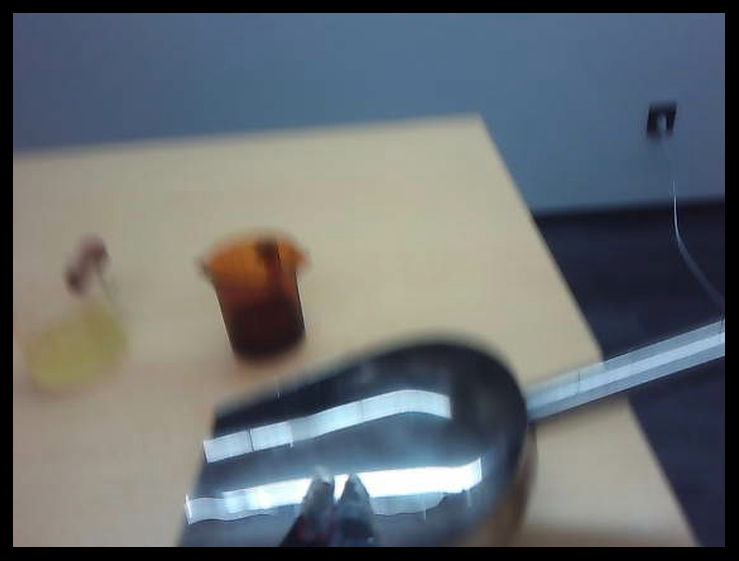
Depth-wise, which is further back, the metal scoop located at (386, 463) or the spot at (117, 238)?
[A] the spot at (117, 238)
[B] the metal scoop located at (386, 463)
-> [A] the spot at (117, 238)
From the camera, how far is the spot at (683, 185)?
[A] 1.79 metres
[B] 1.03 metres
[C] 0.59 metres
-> [A] 1.79 metres
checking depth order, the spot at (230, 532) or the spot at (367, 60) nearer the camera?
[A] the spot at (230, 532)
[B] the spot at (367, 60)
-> [A] the spot at (230, 532)
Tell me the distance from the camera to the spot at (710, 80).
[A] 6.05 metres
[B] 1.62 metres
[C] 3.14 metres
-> [B] 1.62 metres
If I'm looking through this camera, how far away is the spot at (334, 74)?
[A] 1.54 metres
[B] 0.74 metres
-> [A] 1.54 metres
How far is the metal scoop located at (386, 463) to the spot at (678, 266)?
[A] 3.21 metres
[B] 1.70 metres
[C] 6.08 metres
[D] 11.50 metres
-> [B] 1.70 metres
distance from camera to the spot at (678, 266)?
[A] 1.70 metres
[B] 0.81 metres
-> [A] 1.70 metres
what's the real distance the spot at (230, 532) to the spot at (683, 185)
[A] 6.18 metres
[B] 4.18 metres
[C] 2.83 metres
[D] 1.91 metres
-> [D] 1.91 metres
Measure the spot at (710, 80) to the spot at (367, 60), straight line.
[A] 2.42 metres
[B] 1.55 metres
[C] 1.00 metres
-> [C] 1.00 metres
